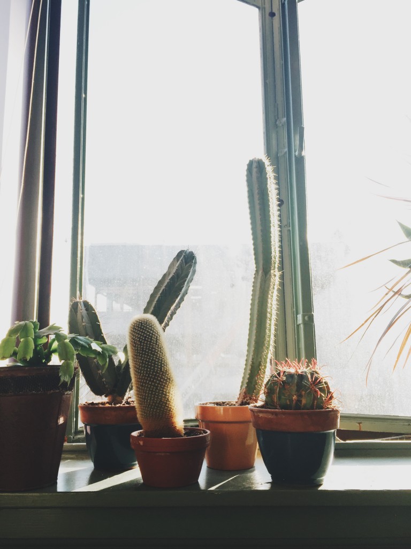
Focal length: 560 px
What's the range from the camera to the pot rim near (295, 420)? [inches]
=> 31.2 in
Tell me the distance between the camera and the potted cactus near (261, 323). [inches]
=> 35.9 in
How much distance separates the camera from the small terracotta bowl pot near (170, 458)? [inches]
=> 31.1 in
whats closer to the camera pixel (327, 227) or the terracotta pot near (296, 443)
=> The terracotta pot near (296, 443)
